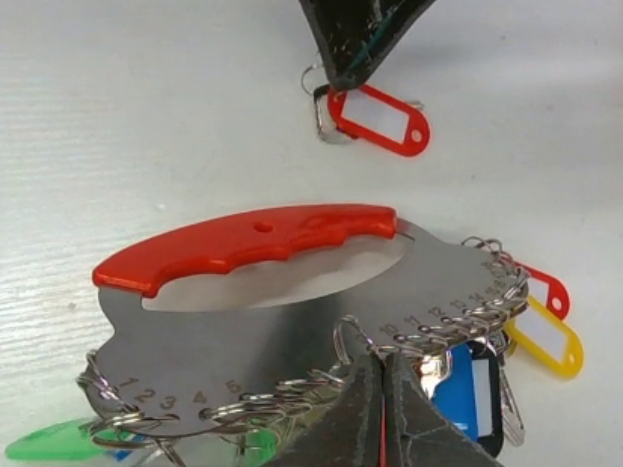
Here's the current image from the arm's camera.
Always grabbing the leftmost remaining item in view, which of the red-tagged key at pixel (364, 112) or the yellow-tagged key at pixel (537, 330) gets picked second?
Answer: the yellow-tagged key
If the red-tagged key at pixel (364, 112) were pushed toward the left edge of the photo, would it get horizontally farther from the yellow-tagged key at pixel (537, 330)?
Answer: yes
